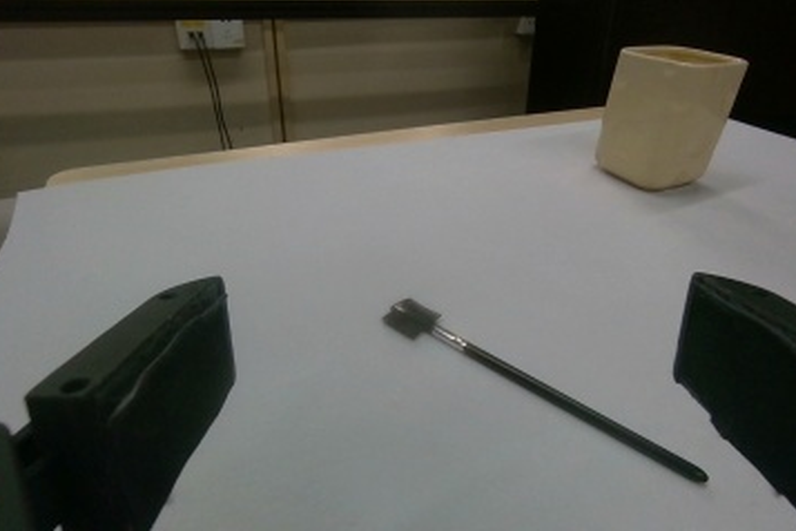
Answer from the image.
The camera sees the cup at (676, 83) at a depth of 380 millimetres.
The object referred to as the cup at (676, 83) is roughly 139 millimetres long.
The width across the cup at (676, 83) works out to 98 millimetres.
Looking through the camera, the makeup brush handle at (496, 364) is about 243 millimetres away.
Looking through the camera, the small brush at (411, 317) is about 273 millimetres away.
